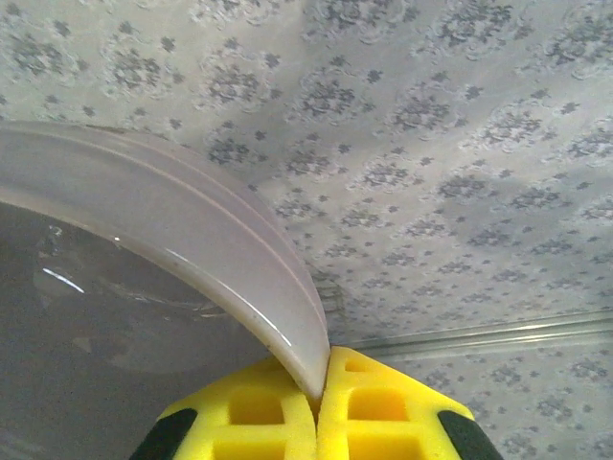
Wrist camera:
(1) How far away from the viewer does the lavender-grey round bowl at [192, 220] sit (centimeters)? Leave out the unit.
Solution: 6.8
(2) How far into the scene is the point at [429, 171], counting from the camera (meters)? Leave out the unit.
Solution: 0.403
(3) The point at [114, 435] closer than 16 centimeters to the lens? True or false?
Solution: true
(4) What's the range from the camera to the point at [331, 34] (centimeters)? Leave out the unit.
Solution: 29.1
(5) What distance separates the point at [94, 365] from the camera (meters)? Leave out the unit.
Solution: 0.130
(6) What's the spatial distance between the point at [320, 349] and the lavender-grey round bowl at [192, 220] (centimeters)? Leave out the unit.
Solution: 3.8
